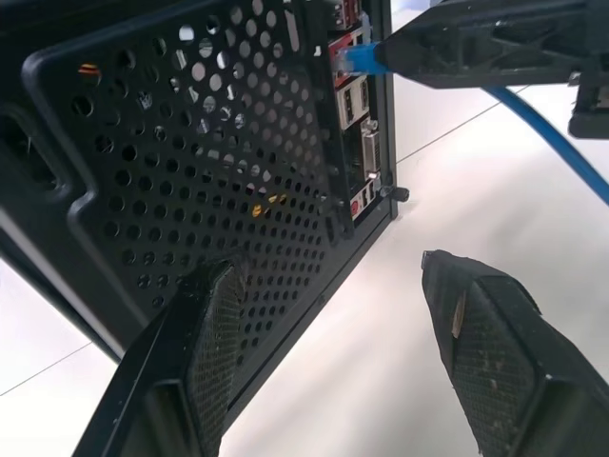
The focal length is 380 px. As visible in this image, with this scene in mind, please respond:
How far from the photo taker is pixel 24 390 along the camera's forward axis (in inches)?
8.37

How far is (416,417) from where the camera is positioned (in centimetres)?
16.1

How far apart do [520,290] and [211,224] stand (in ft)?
0.325

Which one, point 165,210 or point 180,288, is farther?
point 165,210

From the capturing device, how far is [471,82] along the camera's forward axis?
12.2 centimetres

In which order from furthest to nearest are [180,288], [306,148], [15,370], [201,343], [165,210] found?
[15,370], [306,148], [165,210], [180,288], [201,343]

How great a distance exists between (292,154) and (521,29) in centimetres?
9.1

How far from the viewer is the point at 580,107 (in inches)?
4.39

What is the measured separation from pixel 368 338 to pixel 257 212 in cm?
9.4

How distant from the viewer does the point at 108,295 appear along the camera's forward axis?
0.108 meters

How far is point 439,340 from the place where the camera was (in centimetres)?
9.2

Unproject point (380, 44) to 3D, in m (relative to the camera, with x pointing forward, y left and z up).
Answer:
(0.145, -0.029, 0.073)

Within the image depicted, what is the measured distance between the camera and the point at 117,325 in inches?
4.43

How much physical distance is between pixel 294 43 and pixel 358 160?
0.082 metres

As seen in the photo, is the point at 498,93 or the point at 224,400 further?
the point at 498,93

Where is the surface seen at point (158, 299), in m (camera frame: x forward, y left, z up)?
(0.123, 0.048, -0.023)

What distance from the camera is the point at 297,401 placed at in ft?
0.583
